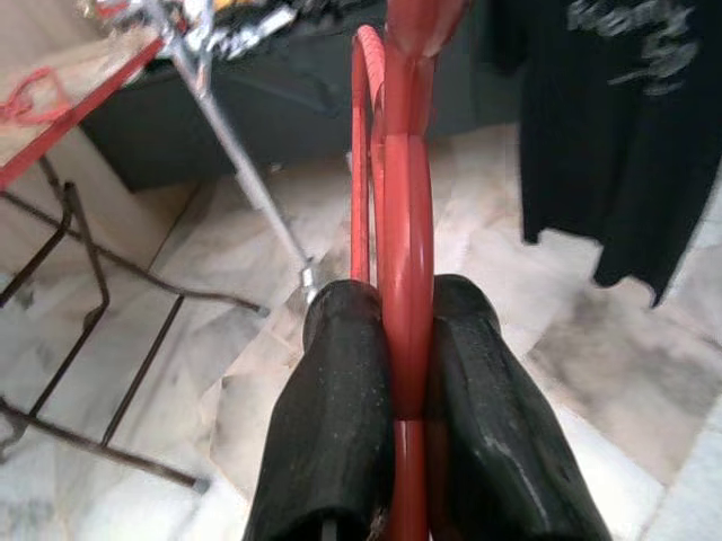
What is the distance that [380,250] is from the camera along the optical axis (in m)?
0.08

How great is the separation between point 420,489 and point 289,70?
1.17 meters

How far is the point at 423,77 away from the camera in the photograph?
77 mm

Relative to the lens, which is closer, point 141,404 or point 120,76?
point 120,76

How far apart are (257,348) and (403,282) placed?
1112 mm

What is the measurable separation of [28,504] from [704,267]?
1.54 meters

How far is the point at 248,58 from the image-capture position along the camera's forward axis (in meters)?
1.09

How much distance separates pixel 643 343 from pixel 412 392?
977 millimetres

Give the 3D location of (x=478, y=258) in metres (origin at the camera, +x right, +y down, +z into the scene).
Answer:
(0.278, -0.024, 1.135)

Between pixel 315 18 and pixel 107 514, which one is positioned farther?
pixel 315 18

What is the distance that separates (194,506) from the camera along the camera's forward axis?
0.90 meters

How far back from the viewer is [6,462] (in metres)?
1.11

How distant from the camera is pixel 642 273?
79.1cm

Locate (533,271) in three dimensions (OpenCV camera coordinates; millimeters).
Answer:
(386, 6, 1063)

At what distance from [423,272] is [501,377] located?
0.02 metres

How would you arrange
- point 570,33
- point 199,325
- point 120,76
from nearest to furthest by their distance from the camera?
point 570,33
point 120,76
point 199,325

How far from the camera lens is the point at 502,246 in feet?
3.74

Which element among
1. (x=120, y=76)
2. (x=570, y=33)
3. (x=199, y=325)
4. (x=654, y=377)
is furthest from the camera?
(x=199, y=325)

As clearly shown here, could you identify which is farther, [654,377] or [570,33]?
[654,377]

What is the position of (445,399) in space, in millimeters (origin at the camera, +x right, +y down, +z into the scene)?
(11, 18, 64)

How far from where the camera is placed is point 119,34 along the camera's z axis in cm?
90.1

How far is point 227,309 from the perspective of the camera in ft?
4.15
